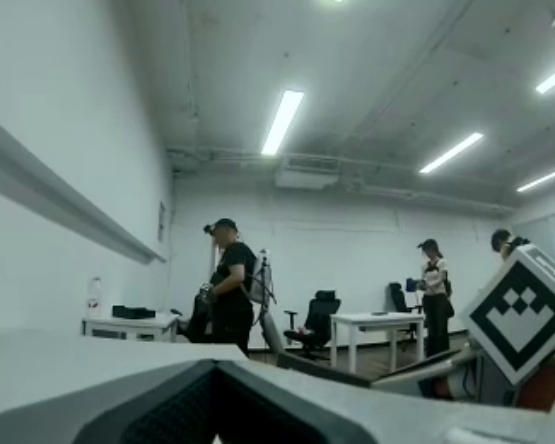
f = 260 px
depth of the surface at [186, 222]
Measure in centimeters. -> Looks like 382.0 centimeters.
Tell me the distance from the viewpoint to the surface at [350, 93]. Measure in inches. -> I'd say 118.6 inches.
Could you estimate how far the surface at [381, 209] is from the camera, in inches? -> Close to 187.8 inches.
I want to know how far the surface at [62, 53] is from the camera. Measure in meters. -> 0.787 meters, roughly.
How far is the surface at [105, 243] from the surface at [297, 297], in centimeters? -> roughly 295.8 centimeters
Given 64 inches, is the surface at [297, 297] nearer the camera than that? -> No.
